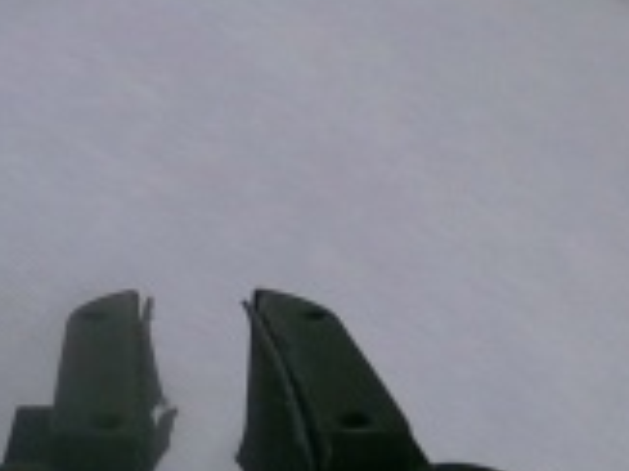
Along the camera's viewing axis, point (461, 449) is 17 cm out.
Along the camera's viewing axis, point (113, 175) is 17 cm out.
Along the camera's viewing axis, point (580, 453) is 18 cm out.
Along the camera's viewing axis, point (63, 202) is 16 cm out.
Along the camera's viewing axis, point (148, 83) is 19 cm out.
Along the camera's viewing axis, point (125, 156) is 18 cm out.
